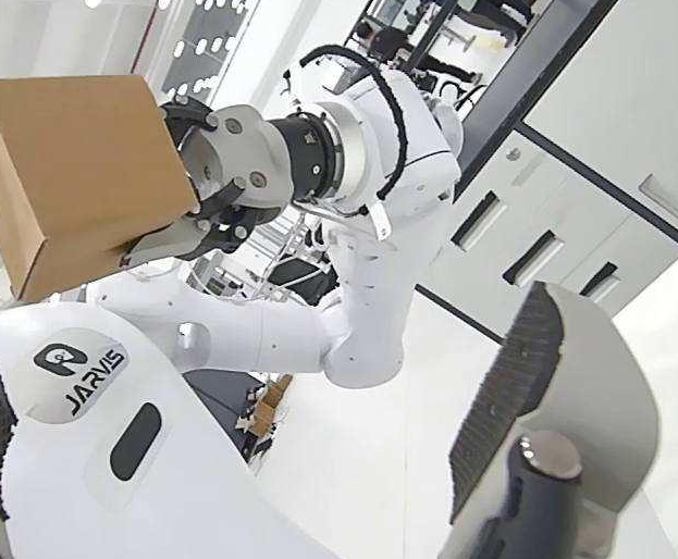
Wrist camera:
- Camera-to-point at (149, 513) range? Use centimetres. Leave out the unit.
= 33
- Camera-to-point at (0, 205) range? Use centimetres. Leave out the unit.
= 23
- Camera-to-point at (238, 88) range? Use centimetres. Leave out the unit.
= 693
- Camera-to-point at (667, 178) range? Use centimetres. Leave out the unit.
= 101
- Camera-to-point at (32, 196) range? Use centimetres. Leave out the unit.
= 21
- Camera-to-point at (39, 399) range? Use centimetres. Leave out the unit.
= 31
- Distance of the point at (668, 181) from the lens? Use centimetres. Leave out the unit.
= 101
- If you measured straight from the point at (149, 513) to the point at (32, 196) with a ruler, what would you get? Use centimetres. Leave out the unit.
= 22
